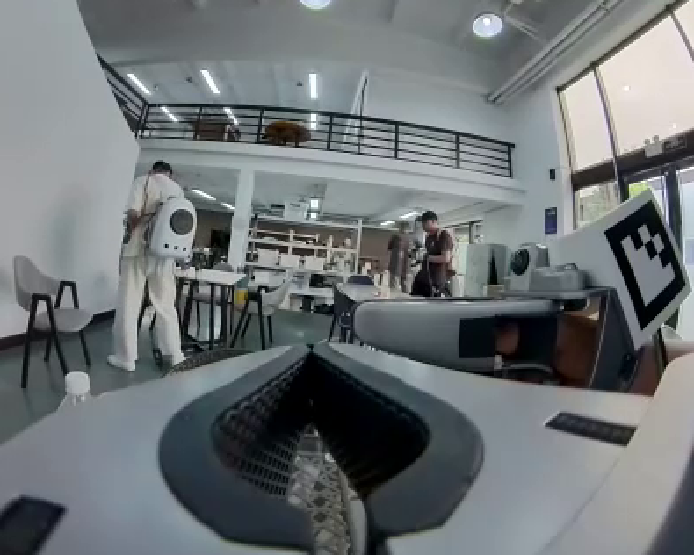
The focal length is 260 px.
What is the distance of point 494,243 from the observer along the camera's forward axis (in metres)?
5.63

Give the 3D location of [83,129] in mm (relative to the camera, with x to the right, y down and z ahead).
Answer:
(-2177, -1130, 1318)

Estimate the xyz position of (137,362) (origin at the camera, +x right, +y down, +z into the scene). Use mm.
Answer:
(-1576, 747, 1709)

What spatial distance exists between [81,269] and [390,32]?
632.7 centimetres

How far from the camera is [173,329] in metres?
1.80

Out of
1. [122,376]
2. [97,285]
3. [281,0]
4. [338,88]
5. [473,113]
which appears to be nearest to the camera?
[122,376]

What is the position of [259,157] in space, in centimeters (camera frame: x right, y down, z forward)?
(-144.4, -198.0, 391.9)

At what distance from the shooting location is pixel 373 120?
4.38 metres

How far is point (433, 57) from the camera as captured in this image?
13.671ft

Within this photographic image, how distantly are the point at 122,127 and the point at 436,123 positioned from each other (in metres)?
5.36

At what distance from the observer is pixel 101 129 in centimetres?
151.8

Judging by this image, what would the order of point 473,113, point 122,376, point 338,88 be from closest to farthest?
1. point 122,376
2. point 473,113
3. point 338,88

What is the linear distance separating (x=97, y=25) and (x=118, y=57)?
41.04 inches

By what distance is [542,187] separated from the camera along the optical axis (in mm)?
4223

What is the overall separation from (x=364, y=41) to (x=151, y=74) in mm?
5430

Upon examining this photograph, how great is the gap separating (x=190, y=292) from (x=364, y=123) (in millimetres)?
4264

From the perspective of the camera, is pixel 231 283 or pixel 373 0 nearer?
pixel 231 283

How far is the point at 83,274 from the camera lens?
1.76 meters

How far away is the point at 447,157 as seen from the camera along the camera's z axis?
470.1 centimetres

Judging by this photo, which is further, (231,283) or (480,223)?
(480,223)

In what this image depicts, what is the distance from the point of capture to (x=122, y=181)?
2044 millimetres

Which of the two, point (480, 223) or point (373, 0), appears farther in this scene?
point (480, 223)

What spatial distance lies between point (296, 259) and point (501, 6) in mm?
5808
